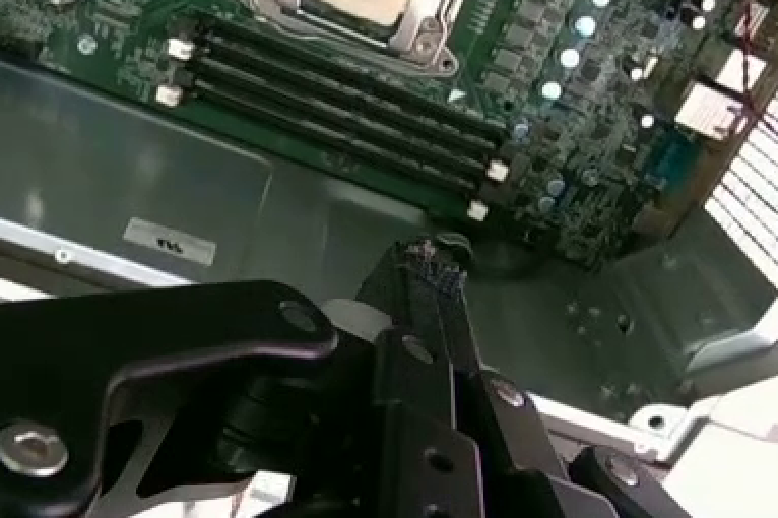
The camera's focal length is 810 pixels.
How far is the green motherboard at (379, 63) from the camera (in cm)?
33.4
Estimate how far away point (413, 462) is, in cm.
9.2
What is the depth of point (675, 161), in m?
0.35
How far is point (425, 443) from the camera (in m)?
0.10
